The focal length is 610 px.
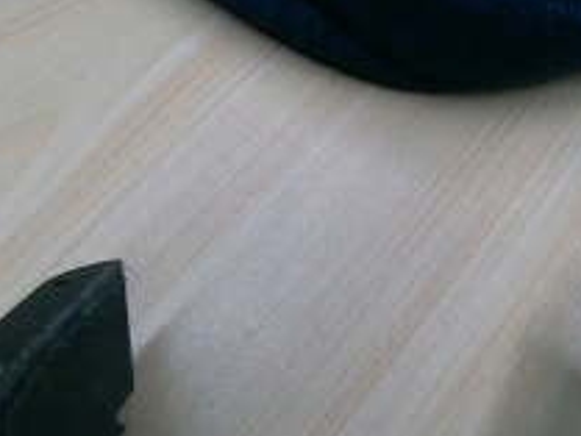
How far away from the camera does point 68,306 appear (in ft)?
0.248

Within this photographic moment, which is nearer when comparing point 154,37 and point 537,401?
point 537,401

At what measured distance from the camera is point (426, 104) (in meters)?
0.139

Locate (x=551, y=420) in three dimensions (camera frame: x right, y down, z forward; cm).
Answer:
(4.6, 3.6, 10.1)

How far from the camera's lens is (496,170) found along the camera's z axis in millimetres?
129

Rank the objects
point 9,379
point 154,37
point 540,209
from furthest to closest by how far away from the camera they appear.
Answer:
point 154,37 > point 540,209 > point 9,379

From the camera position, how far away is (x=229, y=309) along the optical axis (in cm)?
11.3

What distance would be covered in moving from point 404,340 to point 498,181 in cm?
4.2

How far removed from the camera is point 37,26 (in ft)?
0.500

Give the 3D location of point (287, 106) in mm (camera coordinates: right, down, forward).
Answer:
(0, -25, 138)

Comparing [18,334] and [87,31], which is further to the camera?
[87,31]

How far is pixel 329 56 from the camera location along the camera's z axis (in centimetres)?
14.3

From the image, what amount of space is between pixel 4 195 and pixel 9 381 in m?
0.075

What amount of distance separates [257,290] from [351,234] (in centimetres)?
2.2

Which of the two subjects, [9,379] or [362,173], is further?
[362,173]

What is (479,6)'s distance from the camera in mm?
129

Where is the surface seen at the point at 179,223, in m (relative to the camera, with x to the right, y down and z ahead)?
(-0.022, 0.001, 0.123)

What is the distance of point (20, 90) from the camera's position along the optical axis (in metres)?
0.142

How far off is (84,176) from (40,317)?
0.061 meters

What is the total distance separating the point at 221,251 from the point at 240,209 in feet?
0.034

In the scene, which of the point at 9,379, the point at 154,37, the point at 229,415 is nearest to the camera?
the point at 9,379

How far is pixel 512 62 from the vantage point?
13.4cm
